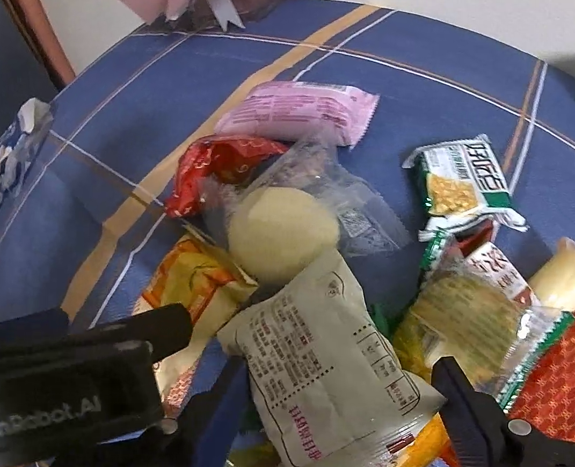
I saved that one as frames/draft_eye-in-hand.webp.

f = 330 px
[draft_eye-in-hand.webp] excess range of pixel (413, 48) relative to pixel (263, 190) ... 12.0 centimeters
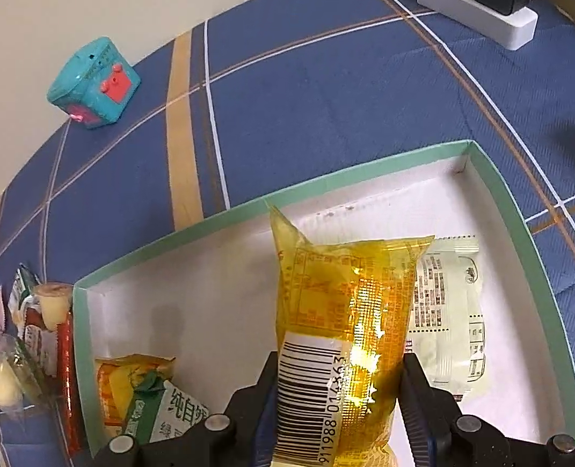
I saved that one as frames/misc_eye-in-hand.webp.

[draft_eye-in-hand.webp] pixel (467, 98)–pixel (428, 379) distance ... 23.2 centimeters
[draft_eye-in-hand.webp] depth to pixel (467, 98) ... 23.3 centimeters
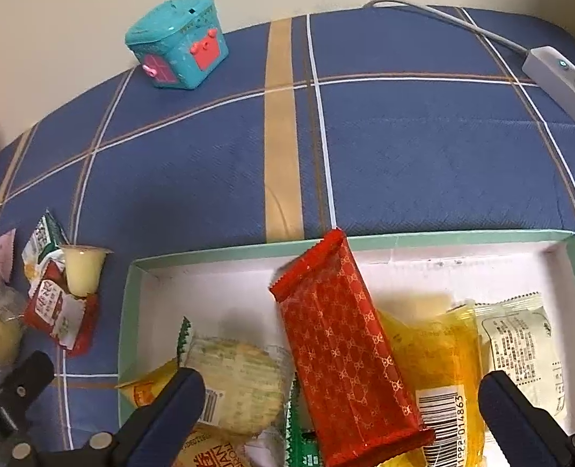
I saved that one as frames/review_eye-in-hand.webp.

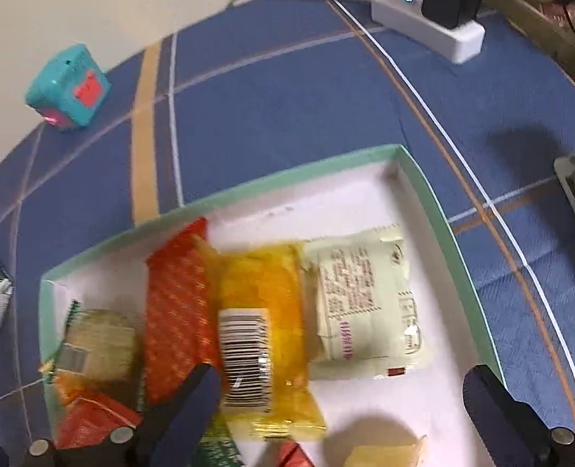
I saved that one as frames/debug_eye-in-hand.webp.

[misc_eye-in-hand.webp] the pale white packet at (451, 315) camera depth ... 13.4 centimeters
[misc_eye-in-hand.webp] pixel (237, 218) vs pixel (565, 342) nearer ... Pixel (565, 342)
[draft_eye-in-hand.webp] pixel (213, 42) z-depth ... 36.3 centimeters
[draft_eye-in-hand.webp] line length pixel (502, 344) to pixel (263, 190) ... 13.0 centimeters
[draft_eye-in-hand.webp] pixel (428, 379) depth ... 11.6 centimeters
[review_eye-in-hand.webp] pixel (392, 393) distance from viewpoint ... 11.5 centimeters
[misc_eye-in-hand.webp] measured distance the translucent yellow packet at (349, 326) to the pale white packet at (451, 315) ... 6.9 centimeters
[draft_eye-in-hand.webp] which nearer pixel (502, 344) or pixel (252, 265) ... Pixel (502, 344)
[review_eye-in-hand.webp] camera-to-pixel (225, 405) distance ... 13.7 centimeters
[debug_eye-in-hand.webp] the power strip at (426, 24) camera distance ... 24.3 centimeters
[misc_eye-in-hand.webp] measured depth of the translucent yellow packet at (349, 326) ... 9.5 centimeters
